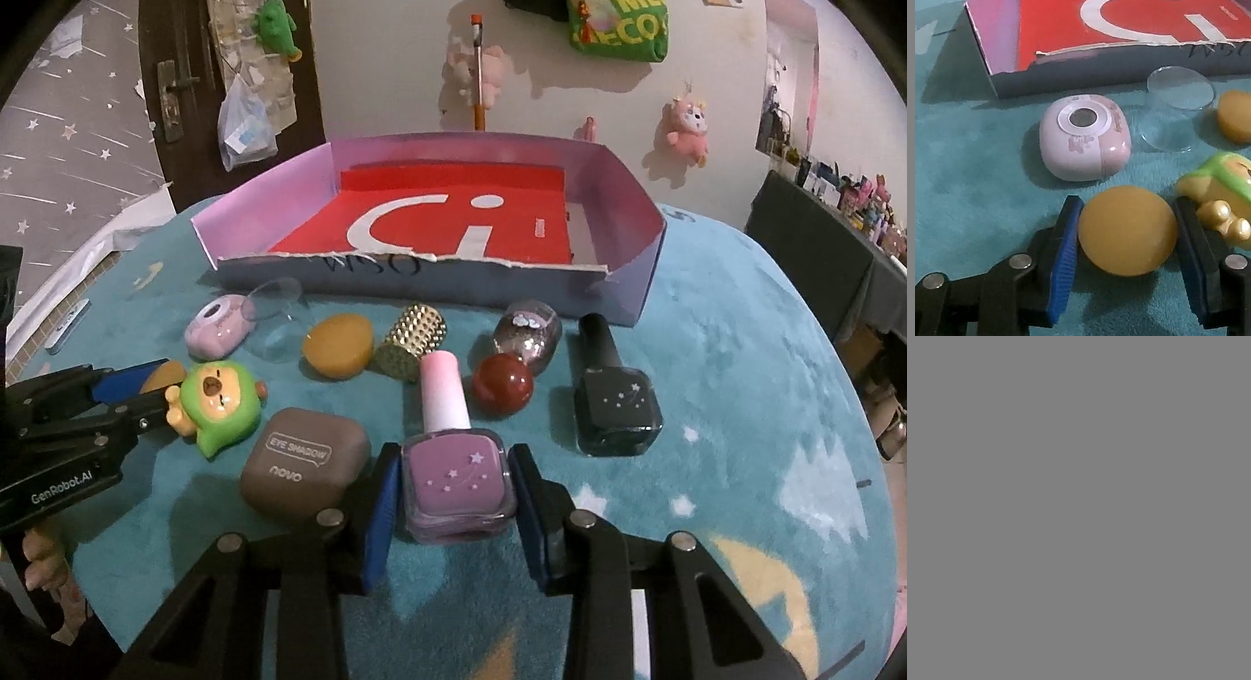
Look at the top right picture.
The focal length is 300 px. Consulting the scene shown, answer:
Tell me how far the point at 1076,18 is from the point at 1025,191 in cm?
19.1

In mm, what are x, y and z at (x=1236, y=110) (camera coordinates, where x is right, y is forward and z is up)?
(91, 157, 33)

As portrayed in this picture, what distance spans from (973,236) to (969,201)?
0.020 meters

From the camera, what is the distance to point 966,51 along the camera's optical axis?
232mm

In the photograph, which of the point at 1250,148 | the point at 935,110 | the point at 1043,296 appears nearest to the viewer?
the point at 1043,296

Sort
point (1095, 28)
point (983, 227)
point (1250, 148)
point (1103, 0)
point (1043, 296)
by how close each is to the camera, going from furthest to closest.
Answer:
point (1103, 0), point (1095, 28), point (1250, 148), point (983, 227), point (1043, 296)

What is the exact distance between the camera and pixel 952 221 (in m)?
0.138

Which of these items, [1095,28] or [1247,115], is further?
[1095,28]

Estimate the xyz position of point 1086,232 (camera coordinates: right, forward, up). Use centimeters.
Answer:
(0.1, 10.6, -2.3)

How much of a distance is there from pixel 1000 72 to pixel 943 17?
0.643 ft

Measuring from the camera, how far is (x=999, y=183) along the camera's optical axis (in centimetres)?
15.1

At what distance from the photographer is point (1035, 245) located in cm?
9.2

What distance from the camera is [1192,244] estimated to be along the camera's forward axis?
0.085 m

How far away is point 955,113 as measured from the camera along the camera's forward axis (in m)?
0.184

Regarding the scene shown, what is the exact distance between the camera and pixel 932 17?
0.931 feet

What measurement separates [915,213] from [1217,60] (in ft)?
0.695

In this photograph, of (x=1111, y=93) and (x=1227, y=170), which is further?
(x=1111, y=93)

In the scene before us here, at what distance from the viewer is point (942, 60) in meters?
0.224

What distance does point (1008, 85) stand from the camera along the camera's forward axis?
0.175 metres

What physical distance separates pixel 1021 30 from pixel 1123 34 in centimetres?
9.3

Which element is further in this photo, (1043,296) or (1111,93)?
(1111,93)

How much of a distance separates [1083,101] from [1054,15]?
15.9 cm

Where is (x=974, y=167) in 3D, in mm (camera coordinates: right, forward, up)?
(-60, 157, -1)
